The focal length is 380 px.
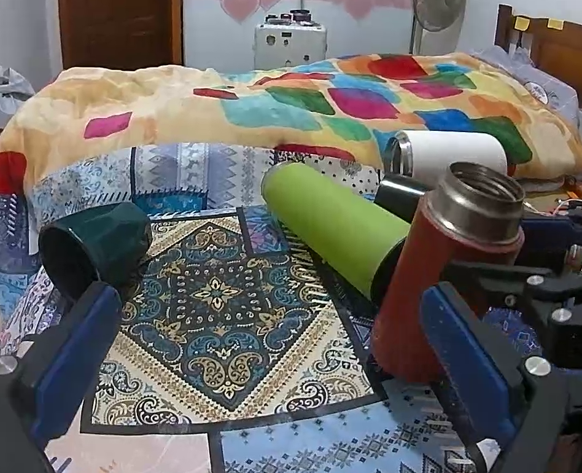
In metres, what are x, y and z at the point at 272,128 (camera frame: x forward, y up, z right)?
(0.621, 0.183, -0.030)

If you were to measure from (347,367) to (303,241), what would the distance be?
0.129m

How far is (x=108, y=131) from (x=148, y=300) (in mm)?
416

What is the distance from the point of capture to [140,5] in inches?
82.98

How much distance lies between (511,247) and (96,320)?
6.56 inches

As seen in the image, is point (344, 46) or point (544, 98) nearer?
point (544, 98)

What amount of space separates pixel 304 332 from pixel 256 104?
1.701 feet

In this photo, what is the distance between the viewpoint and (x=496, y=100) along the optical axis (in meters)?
0.910

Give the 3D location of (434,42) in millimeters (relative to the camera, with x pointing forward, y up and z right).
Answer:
(1911, 1119, 874)

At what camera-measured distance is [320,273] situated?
322mm

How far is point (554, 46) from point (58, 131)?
172.8 centimetres

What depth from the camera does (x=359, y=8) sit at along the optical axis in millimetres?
1935

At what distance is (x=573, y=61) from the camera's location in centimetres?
106.0

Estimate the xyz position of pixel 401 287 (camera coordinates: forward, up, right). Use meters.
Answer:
(0.188, -0.027, 0.057)

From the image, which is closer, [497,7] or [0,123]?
[0,123]

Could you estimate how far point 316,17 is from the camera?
6.313ft

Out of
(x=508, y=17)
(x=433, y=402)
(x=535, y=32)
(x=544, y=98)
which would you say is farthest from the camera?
(x=508, y=17)

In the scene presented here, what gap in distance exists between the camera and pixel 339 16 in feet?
6.373

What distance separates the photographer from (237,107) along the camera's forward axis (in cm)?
65.7

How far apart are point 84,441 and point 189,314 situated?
12.7 cm

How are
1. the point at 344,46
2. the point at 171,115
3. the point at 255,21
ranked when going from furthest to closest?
the point at 344,46
the point at 255,21
the point at 171,115

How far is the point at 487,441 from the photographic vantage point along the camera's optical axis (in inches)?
7.12
